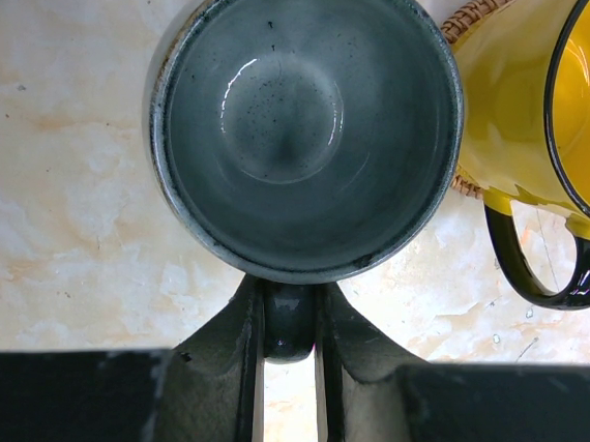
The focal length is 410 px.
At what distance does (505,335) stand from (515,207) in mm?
76

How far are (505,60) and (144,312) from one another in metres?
0.191

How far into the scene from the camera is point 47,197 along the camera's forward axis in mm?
188

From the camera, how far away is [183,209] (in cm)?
9.7

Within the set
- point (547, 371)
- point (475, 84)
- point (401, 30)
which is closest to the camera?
point (547, 371)

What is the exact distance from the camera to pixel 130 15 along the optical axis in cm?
17.6

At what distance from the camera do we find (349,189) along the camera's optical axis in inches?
4.89

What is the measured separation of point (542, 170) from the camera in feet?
0.398

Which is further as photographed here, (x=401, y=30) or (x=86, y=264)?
(x=86, y=264)

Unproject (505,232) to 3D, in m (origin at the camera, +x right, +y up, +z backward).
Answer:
(0.093, -0.005, -0.179)

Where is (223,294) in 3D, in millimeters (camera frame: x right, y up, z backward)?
(-37, -38, -209)

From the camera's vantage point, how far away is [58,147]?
184mm

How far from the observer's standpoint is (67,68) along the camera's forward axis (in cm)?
17.8

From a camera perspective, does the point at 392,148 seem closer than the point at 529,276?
Yes

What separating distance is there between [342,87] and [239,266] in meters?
0.061

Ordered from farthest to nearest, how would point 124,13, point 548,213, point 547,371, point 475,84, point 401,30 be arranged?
1. point 548,213
2. point 124,13
3. point 475,84
4. point 401,30
5. point 547,371

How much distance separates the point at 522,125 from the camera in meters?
0.123

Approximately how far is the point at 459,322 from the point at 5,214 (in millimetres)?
241

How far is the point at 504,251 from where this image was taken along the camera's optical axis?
0.572 feet

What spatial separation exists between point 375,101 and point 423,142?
0.019 meters

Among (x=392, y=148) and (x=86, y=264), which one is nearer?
(x=392, y=148)

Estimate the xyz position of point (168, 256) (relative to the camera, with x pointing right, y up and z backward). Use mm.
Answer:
(-63, -18, -201)

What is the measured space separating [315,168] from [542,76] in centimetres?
6.8
